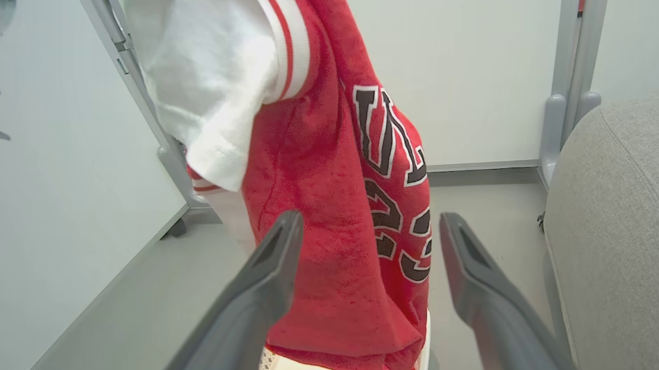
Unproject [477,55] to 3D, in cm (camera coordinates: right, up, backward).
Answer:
(30.8, 26.9, -69.5)

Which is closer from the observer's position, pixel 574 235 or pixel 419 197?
pixel 419 197

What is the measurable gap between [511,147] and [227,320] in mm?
846

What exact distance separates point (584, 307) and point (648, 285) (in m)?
0.11

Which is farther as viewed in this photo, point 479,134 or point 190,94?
point 479,134

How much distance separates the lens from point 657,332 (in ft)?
0.74

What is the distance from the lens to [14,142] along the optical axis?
620mm

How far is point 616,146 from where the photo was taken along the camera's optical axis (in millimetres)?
360

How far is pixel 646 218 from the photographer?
277mm

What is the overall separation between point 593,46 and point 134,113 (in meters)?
1.00

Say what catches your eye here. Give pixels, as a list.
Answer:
- cream-white perforated basket [424, 367]

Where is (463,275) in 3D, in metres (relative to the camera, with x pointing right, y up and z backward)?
(0.033, -0.022, -0.081)

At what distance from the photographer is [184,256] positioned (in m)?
0.94

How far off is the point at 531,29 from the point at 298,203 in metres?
0.69

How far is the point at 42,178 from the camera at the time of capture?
658mm

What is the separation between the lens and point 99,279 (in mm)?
750

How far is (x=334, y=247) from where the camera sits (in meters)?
0.20

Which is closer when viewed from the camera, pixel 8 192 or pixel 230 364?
pixel 230 364
